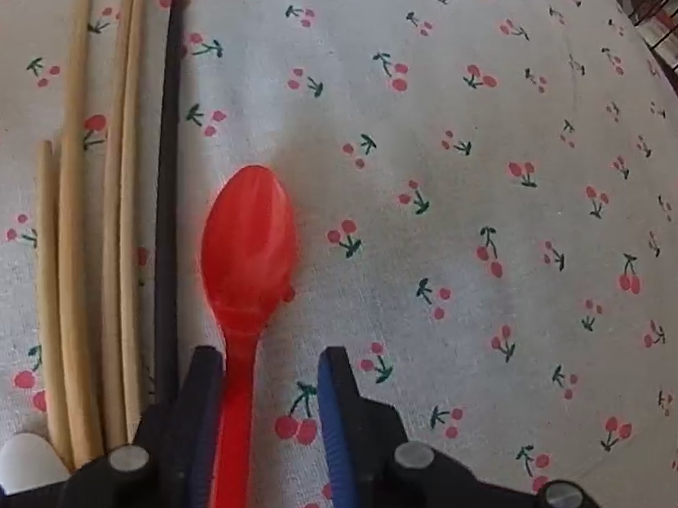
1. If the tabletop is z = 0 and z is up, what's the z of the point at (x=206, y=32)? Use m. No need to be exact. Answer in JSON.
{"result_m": 0.00}
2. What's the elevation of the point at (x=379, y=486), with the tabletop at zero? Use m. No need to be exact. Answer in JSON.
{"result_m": 0.06}
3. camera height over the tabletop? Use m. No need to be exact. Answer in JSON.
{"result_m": 0.14}
